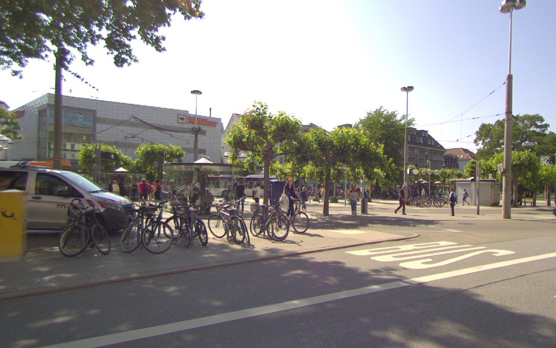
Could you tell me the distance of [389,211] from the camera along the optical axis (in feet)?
69.7

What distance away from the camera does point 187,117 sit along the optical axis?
2624 inches

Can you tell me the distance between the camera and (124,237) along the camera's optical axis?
929 centimetres

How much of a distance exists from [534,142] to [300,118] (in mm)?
81688

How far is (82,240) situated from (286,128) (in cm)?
1153

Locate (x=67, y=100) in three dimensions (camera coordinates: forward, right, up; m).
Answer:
(55.39, -33.66, 11.37)

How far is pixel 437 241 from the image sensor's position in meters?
9.50

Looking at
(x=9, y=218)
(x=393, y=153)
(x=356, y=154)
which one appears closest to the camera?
(x=9, y=218)

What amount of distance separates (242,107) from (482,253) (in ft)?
41.2

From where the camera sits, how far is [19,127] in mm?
52489

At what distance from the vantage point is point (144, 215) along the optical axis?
845cm

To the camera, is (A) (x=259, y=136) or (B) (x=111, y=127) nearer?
(A) (x=259, y=136)

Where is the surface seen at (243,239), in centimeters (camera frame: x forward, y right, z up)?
(917, -93, -173)

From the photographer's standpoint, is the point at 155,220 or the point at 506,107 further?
the point at 506,107

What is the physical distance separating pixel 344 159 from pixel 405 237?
11285mm

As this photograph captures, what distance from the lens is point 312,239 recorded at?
30.8ft

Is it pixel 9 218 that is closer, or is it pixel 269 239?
pixel 9 218

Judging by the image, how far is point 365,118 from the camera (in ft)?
199

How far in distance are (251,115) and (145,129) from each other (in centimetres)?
5098

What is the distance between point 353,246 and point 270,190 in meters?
12.4

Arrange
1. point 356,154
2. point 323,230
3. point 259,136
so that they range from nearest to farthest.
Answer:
point 323,230 < point 259,136 < point 356,154

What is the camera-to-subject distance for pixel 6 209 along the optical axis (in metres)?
6.55

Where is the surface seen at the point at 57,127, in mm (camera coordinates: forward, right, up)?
(19016, -12147, 2431)
